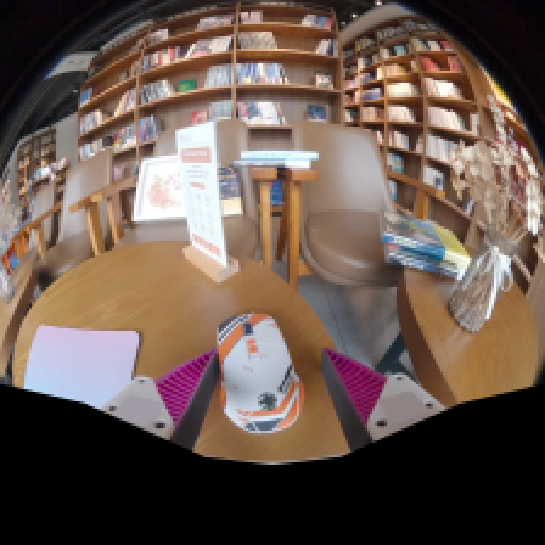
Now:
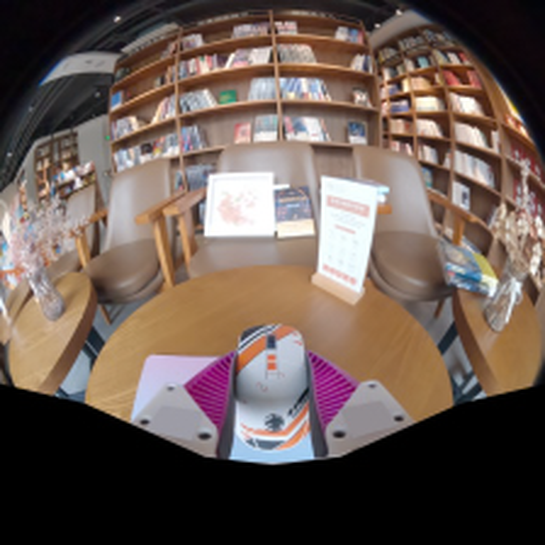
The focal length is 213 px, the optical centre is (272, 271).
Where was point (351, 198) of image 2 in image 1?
[197, 144]
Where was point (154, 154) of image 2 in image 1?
[114, 146]
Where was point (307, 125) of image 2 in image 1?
[262, 108]
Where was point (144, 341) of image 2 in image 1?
[42, 314]
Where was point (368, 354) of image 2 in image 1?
[207, 348]
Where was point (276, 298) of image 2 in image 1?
[140, 273]
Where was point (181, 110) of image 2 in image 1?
[140, 101]
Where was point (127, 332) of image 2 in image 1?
[37, 307]
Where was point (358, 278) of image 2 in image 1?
[221, 246]
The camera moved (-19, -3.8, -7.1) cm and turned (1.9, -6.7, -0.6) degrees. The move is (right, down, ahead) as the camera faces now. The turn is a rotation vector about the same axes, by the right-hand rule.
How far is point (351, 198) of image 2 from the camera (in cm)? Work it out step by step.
Match in image 1: (197, 144)
Lens distortion: too large to triangulate
Estimated depth ≈ 30.6 cm
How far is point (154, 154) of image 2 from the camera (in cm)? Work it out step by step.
Match in image 1: (114, 146)
Lens distortion: too large to triangulate
Estimated depth ≈ 157.1 cm
